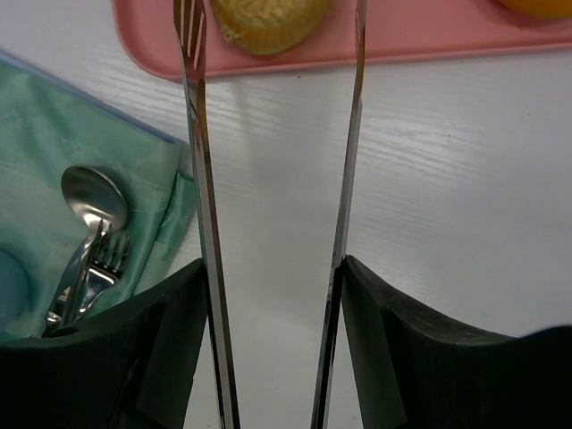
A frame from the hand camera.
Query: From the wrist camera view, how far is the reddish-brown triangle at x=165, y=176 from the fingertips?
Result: Not in this picture
Query: How far away from the fingertips is the green napkin at x=72, y=161?
Result: 17.1 centimeters
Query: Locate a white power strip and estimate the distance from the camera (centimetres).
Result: Not found
Query: How far does the pink tray at x=420, y=40 sit to either side of the jaws?
Result: 8.7 centimeters right
Query: Where in the image do you see the fork, and how far from the camera (in centimetres)?
Result: x=99, y=269, 24.7 centimeters
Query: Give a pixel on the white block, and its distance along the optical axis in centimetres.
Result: Can't see any white block
Query: How far in the gripper's pointing direction does the spoon lie beyond the fingertips?
Result: 7.2 centimeters
